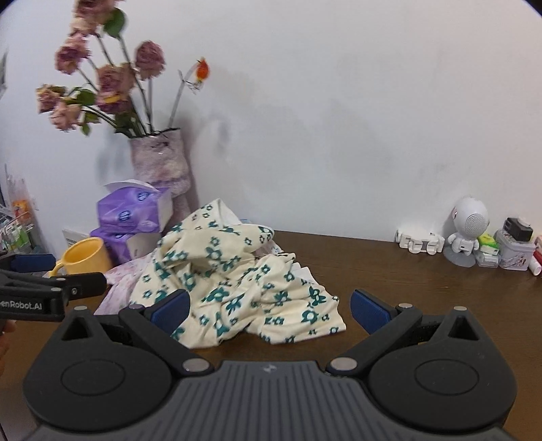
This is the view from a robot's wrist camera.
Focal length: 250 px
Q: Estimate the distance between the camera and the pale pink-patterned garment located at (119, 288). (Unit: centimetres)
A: The pale pink-patterned garment located at (119, 288) sits about 34.3 cm away.
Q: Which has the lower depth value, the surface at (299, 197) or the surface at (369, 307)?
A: The surface at (369, 307) is closer.
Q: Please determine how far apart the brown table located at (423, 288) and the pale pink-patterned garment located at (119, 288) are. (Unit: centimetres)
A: The distance is about 50.8 cm.
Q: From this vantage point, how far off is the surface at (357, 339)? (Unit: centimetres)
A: 30.5 cm.
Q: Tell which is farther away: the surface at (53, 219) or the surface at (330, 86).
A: The surface at (53, 219) is further.
